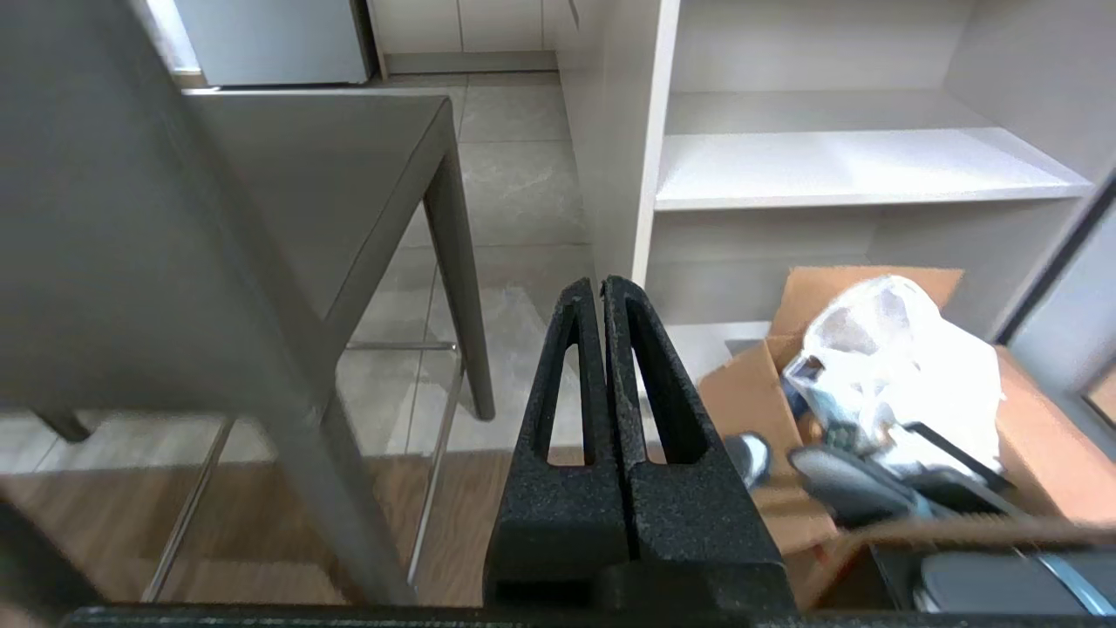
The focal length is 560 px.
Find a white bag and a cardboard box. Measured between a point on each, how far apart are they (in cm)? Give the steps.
White bag: at (893, 369), depth ≈ 68.9 cm
Cardboard box: at (1059, 472), depth ≈ 63.5 cm
Offset in the image plane ≈ 19.5 cm
Depth offset = 68.9 - 63.5 = 5.4 cm
Total distance = √(offset in the image plane² + depth offset²) = √(19.5² + 5.4²) = 20.2 cm
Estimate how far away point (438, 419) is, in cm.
94.9
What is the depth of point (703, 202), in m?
0.642
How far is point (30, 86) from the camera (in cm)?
18.7
